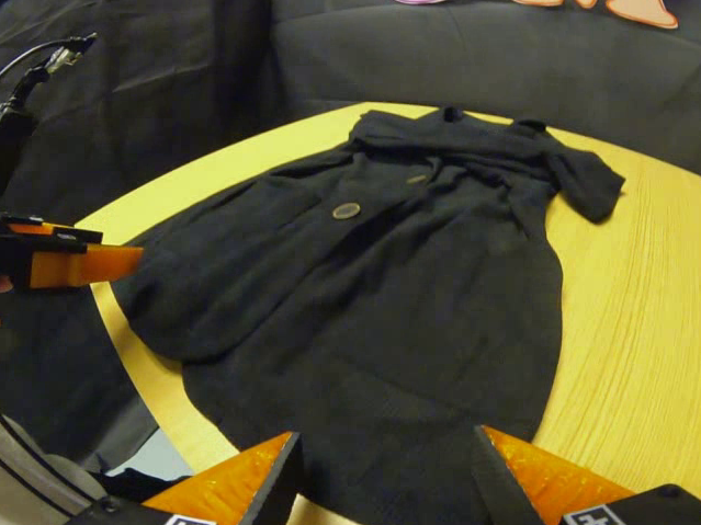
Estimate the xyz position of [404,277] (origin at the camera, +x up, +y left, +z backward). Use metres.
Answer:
(-0.011, -0.037, -0.246)

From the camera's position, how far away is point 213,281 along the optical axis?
25.1 cm

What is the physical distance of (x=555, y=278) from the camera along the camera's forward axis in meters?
0.224

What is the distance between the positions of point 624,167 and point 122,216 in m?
0.767

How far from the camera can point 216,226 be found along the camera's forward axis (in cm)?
33.0

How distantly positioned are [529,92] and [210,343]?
774mm

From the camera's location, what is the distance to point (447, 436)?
14.8cm

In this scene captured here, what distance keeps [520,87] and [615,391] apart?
2.377ft

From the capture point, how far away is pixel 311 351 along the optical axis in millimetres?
204

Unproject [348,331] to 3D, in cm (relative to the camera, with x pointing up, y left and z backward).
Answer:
(-4.6, 0.1, -21.3)

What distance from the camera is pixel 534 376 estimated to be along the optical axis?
17.0 centimetres

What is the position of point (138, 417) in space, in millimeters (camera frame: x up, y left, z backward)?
(-504, 674, -883)

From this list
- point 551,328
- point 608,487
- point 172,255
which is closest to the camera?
point 608,487

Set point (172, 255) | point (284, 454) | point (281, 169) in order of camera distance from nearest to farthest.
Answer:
point (284, 454), point (172, 255), point (281, 169)

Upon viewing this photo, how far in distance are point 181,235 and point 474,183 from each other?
11.88 inches

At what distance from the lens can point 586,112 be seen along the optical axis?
0.560m

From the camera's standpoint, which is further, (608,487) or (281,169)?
(281,169)

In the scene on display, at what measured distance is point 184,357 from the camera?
207 millimetres

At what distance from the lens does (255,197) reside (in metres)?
0.380

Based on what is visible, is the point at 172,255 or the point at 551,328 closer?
the point at 551,328

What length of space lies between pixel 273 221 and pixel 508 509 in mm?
301

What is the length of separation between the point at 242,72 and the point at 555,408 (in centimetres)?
132.1

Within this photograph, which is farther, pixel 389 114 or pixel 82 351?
pixel 82 351
